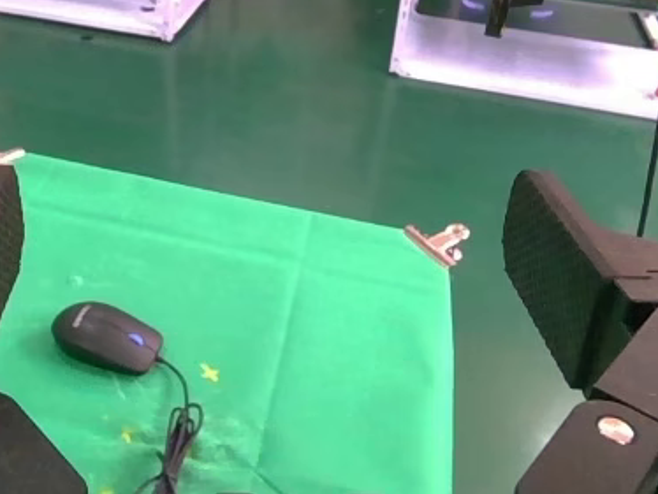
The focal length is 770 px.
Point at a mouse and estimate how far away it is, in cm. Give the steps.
Location: (102, 336)
Endpoints: (96, 366), (116, 307)
Size in pixels = sqrt((116 - 96)**2 + (366 - 307)**2) = 62 px
True size ~ 5.4 cm
Distance = focal length * true size / size in pixels = 770 * 5.4 / 62 = 67.1 cm
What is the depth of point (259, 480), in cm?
62.3
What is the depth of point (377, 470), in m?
0.637
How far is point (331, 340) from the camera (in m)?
0.754
